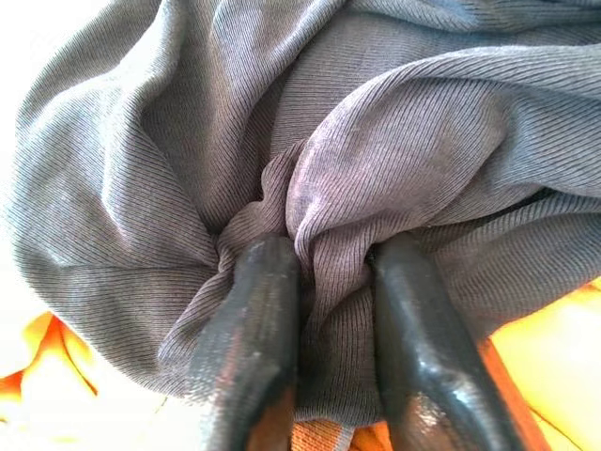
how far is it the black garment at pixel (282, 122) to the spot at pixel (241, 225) About 1.1 inches.
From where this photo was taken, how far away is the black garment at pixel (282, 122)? About 3.8 inches.
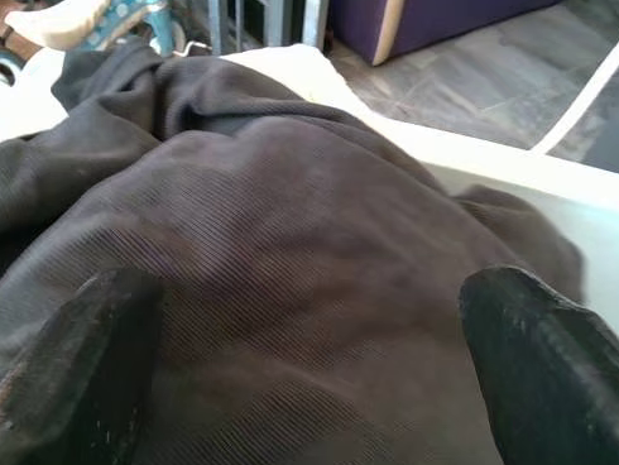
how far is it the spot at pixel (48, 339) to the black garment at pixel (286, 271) About 2.4 inches.
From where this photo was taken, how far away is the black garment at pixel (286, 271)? About 4.7 inches.
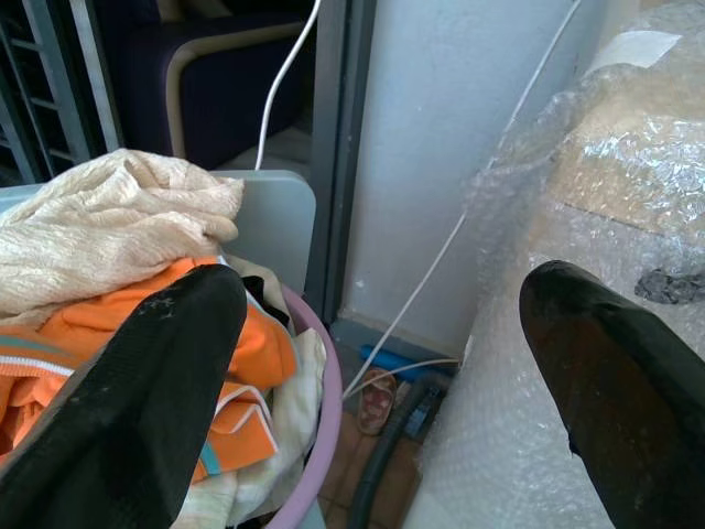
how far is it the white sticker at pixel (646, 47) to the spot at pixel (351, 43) About 23.6 inches.
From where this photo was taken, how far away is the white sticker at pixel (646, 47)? About 8.8 inches.
